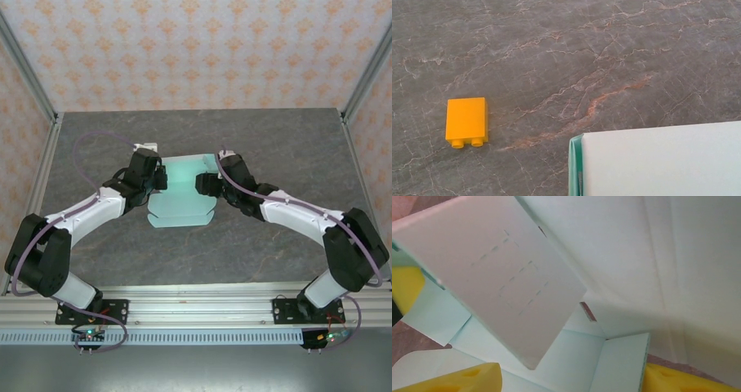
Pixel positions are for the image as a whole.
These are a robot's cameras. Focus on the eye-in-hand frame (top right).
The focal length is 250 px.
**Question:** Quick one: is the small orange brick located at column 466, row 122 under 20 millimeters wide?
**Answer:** No

